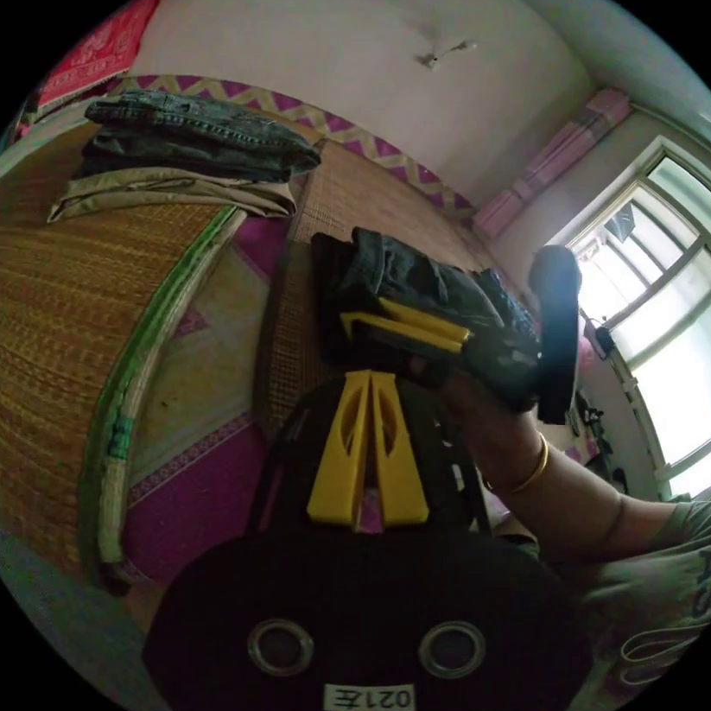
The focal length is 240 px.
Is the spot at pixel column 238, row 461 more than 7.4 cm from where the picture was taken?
yes
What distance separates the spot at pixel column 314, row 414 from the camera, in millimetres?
93 mm
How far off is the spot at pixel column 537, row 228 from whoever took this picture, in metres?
1.345 m
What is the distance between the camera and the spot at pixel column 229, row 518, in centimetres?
13.9 cm
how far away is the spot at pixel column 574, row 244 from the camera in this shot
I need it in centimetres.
117.1 cm
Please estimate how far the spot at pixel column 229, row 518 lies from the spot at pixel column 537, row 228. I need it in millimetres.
2141 mm
